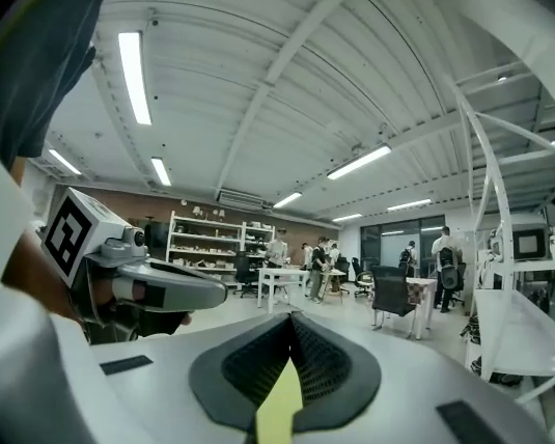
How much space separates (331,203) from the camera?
16.152ft

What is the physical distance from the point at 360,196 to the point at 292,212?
2.35m

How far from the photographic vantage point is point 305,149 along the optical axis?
8.602 feet

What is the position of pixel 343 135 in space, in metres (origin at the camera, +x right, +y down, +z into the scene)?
(0.988, -1.349, 2.142)

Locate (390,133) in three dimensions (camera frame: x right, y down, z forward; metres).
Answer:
(1.639, -1.366, 1.852)

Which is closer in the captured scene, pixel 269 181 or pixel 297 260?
pixel 269 181

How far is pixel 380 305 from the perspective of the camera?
1.59m

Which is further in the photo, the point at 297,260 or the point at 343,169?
the point at 297,260

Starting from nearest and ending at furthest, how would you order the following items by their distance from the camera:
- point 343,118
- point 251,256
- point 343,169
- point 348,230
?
point 343,118 < point 343,169 < point 251,256 < point 348,230

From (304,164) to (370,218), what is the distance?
3.25m

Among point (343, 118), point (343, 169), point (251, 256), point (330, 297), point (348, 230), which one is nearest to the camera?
point (343, 118)

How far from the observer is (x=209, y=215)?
4254 mm

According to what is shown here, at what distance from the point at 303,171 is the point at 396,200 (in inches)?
116.43

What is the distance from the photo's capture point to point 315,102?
1671 mm

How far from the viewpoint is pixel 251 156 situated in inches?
115.64

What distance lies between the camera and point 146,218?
3.59 meters

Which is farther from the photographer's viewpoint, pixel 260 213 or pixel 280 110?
pixel 260 213

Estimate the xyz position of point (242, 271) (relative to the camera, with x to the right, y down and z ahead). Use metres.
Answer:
(-0.903, 1.233, 3.812)

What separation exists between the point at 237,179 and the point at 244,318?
3131mm

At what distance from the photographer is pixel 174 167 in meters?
3.23

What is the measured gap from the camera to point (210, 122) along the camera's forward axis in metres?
2.08

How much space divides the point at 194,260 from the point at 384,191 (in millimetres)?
5402

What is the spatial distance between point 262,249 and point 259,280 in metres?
1.98
